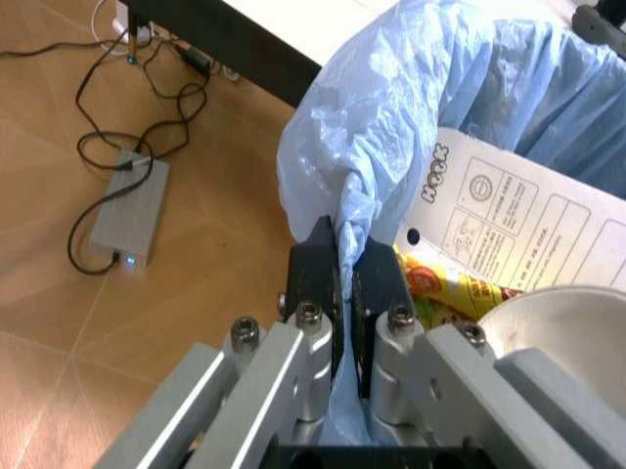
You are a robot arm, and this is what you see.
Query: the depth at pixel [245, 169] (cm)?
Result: about 117.3 cm
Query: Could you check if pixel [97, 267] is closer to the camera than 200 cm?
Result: yep
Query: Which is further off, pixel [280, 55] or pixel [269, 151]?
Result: pixel [269, 151]
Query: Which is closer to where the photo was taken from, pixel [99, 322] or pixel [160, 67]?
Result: pixel [99, 322]
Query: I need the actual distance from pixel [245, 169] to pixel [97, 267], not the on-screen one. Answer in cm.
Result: about 52.9 cm
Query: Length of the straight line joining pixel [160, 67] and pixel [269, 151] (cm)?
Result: about 47.1 cm
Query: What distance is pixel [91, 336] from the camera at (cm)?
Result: about 76.6 cm
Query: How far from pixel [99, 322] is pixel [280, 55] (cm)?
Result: about 80.5 cm
